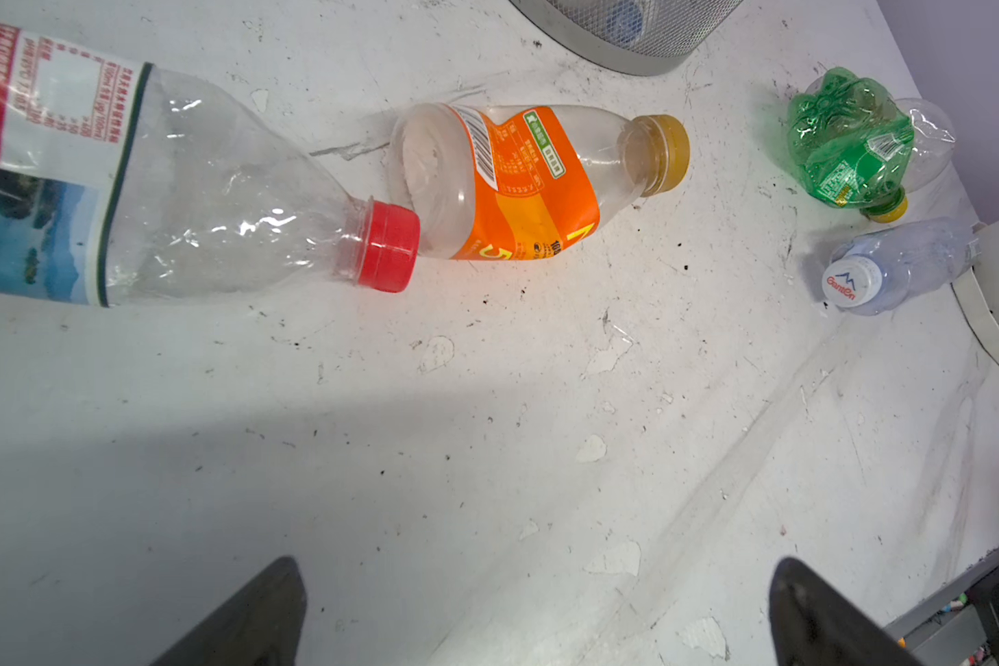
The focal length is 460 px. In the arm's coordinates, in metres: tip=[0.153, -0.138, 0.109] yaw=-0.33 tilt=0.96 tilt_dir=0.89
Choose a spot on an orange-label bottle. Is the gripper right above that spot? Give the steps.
Orange-label bottle: at (537, 205)
Where the gripper would land: (423, 568)
Gap right in the picture ≈ 0.032 m
Gap up in the picture ≈ 0.144 m
Picture right, in the arm's axes = (cos(yaw), sin(yaw)) = (cos(-0.33), sin(-0.33)) = (0.946, -0.324)
Picture up, in the arm's axes = (-sin(yaw), cos(yaw)) = (0.324, 0.946)
Move = gap right × picture right + gap up × picture up = 0.032 × (0.946, -0.324) + 0.144 × (0.324, 0.946) = (0.077, 0.126) m
New position = tip + move = (0.153, -0.138) + (0.077, 0.126) = (0.230, -0.012) m
Distance to move = √(0.077² + 0.126²) = 0.148 m
Lined up (within 0.02 m)? 0.148 ≥ 0.02, so no
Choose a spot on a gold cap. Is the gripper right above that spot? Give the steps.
Gold cap: at (670, 142)
Where the gripper would land: (423, 568)
Gap right in the picture ≈ 0.098 m
Gap up in the picture ≈ 0.188 m
Picture right, in the arm's axes = (cos(yaw), sin(yaw)) = (cos(-0.33), sin(-0.33)) = (0.946, -0.324)
Picture up, in the arm's axes = (-sin(yaw), cos(yaw)) = (0.324, 0.946)
Move = gap right × picture right + gap up × picture up = 0.098 × (0.946, -0.324) + 0.188 × (0.324, 0.946) = (0.154, 0.146) m
New position = tip + move = (0.153, -0.138) + (0.154, 0.146) = (0.307, 0.008) m
Distance to move = √(0.154² + 0.146²) = 0.212 m
Lined up (within 0.02 m)? 0.212 ≥ 0.02, so no
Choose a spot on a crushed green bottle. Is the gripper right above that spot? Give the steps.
Crushed green bottle: at (852, 133)
Where the gripper would land: (423, 568)
Gap right in the picture ≈ 0.277 m
Gap up in the picture ≈ 0.266 m
Picture right, in the arm's axes = (cos(yaw), sin(yaw)) = (cos(-0.33), sin(-0.33)) = (0.946, -0.324)
Picture up, in the arm's axes = (-sin(yaw), cos(yaw)) = (0.324, 0.946)
Move = gap right × picture right + gap up × picture up = 0.277 × (0.946, -0.324) + 0.266 × (0.324, 0.946) = (0.348, 0.162) m
New position = tip + move = (0.153, -0.138) + (0.348, 0.162) = (0.501, 0.024) m
Distance to move = √(0.348² + 0.162²) = 0.384 m
Lined up (within 0.02 m)? 0.384 ≥ 0.02, so no
